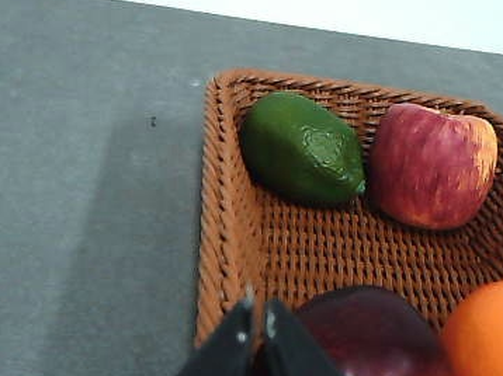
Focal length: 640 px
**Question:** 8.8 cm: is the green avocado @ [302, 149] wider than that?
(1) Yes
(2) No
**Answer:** 2

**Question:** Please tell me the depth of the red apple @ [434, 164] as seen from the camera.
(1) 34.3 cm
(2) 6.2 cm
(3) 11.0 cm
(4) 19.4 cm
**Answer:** 1

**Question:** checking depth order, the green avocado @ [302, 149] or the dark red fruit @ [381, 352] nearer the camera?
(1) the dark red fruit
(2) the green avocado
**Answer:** 1

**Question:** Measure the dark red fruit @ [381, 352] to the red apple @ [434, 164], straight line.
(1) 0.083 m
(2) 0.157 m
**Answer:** 2

